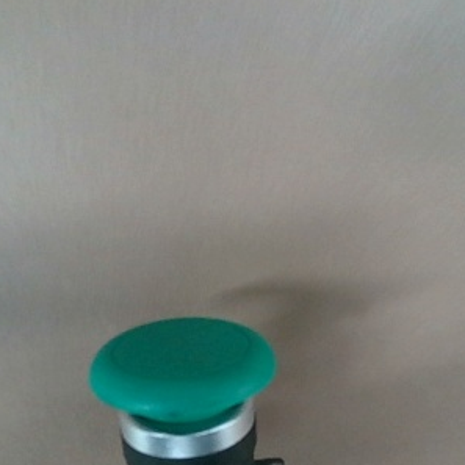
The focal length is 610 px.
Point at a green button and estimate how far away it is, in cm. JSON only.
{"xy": [174, 370], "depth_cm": 11.8}
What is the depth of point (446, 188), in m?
0.149
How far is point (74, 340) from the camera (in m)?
0.169
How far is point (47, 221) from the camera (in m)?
0.158
